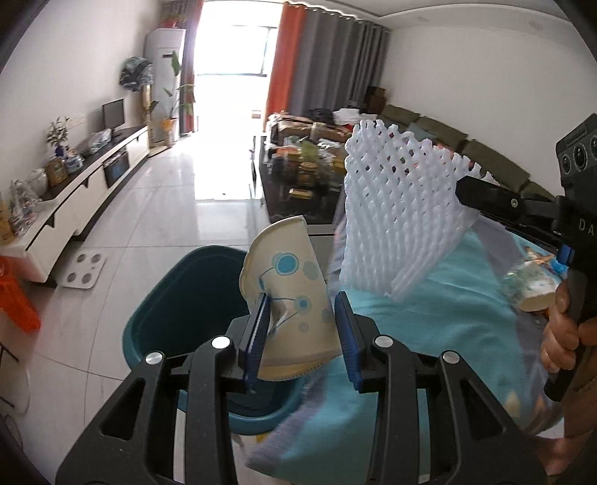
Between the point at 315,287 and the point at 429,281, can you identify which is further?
the point at 429,281

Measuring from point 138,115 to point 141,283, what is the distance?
2.310m

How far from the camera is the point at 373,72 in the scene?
2.758 metres

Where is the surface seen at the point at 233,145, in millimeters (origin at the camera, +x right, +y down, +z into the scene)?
(-873, -1159, 2562)

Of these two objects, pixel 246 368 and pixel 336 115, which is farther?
pixel 336 115

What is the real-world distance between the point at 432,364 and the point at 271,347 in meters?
0.076

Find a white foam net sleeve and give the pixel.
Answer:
(391, 209)

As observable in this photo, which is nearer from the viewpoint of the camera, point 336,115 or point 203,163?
point 203,163

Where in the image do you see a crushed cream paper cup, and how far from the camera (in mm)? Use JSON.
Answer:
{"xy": [287, 284], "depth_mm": 116}

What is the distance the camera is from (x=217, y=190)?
168.9 cm

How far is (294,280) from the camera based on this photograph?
0.116m

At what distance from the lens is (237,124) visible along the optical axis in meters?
3.124

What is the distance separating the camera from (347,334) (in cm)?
8.7

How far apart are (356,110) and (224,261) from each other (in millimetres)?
2977

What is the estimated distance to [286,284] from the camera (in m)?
0.116

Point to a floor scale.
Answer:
(84, 268)

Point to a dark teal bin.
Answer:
[178,306]

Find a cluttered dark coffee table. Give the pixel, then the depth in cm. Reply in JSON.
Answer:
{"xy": [299, 187], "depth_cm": 109.3}

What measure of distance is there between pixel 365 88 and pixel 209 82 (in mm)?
2373

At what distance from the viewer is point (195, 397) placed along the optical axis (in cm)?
4.8

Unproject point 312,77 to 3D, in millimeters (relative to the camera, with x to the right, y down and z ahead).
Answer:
(118, -2358, 2730)

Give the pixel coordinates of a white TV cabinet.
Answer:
[93,187]

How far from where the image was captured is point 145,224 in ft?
4.048
